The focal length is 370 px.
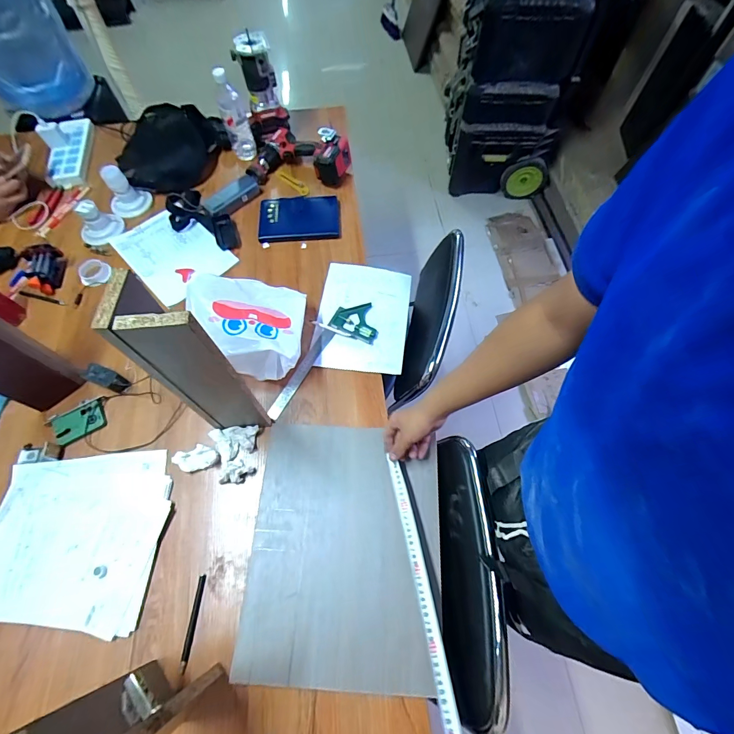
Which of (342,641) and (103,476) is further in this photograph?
(103,476)

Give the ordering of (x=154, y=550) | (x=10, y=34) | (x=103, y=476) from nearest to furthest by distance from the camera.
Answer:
(x=154, y=550)
(x=103, y=476)
(x=10, y=34)

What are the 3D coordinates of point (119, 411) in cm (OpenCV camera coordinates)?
(-51.7, 9.2, 77.2)

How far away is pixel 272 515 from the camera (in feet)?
2.188

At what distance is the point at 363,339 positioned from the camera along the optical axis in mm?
833

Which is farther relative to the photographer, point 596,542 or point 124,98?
point 124,98

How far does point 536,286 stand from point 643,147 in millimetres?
858

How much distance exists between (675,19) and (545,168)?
65.4 centimetres

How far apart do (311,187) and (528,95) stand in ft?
3.858

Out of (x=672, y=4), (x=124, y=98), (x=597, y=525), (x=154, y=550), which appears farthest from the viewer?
(x=672, y=4)

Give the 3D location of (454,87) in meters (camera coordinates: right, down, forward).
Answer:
(0.424, -1.359, 1.795)

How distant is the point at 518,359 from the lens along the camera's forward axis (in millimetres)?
487

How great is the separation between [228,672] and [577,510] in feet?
1.934

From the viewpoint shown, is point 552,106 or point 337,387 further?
point 552,106

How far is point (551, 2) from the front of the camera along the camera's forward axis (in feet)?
4.436

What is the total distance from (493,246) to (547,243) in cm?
25.1

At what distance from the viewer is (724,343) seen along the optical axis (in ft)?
0.630

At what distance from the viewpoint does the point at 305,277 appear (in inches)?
36.51

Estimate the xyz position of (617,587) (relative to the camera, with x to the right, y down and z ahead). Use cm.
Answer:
(20.5, 18.0, 30.1)

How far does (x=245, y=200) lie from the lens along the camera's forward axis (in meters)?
0.993

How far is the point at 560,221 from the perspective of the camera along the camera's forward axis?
6.008 ft

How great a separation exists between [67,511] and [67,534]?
4.2 centimetres

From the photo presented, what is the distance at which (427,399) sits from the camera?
0.586m
